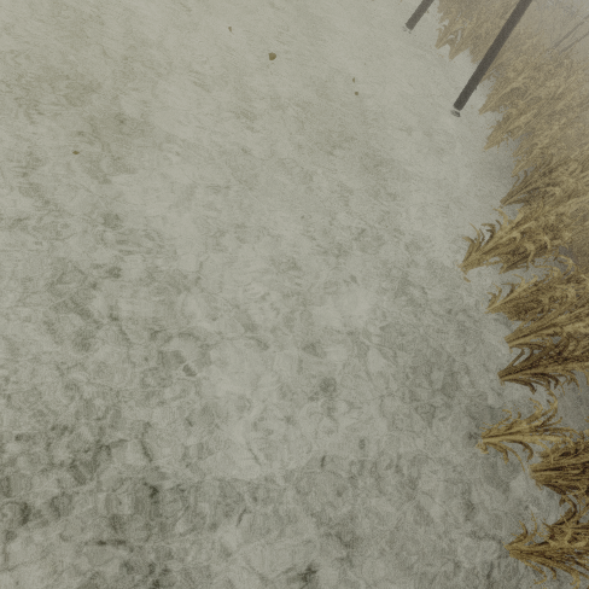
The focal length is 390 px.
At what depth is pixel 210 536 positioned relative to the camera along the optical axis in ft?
13.2

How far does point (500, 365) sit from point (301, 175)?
4887 millimetres

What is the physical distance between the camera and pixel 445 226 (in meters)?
8.31

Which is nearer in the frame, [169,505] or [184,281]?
[169,505]

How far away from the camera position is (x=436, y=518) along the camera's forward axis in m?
5.20

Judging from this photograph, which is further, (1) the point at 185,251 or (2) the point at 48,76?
(2) the point at 48,76

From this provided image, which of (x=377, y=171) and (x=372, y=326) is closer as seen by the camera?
(x=372, y=326)

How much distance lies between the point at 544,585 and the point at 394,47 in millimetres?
12902

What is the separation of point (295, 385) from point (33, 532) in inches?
121

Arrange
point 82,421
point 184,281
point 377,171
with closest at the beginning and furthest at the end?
point 82,421 → point 184,281 → point 377,171

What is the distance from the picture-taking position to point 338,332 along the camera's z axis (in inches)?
231

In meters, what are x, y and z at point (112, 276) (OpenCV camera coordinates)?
(-2.31, -0.23, 4.77)

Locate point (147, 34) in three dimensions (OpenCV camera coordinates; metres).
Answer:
(-2.90, -5.14, 7.23)

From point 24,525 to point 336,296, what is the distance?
4595 mm

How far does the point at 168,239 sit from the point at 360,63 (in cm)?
818

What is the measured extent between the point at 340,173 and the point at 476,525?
241 inches

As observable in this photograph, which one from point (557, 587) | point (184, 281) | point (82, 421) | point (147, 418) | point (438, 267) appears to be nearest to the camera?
point (82, 421)

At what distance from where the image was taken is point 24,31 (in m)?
5.96

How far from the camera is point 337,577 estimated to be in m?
4.38

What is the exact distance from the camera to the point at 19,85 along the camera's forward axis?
547cm

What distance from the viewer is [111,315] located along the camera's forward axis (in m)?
4.54

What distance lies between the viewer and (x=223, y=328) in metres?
5.09

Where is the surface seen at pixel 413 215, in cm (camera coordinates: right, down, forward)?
(242, -164, 802)
